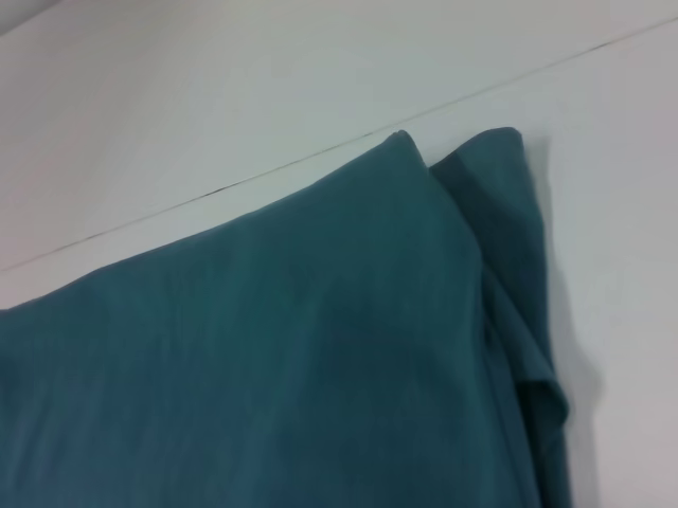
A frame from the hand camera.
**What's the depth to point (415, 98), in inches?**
15.4

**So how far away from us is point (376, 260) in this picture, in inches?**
12.0

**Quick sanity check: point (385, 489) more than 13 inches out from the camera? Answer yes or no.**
No

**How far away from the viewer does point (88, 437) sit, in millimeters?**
341

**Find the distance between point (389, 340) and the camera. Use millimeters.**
275

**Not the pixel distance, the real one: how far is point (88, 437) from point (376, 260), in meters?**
0.180

